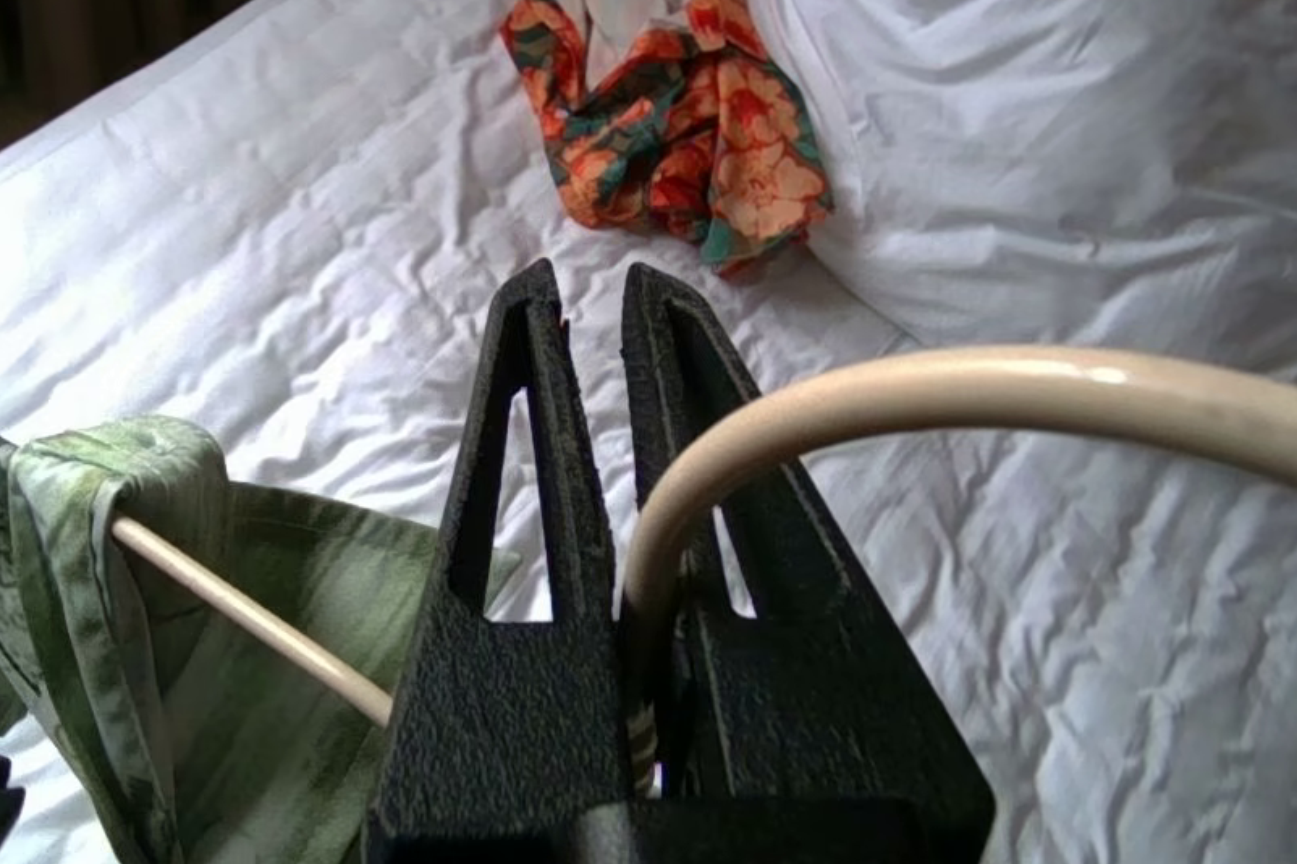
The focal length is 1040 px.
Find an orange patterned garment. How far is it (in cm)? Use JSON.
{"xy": [683, 154], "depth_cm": 92.3}
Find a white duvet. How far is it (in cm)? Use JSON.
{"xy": [223, 256], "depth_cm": 87.9}
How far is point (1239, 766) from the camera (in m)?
0.80
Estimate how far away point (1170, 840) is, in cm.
75.7
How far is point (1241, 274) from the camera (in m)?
0.84
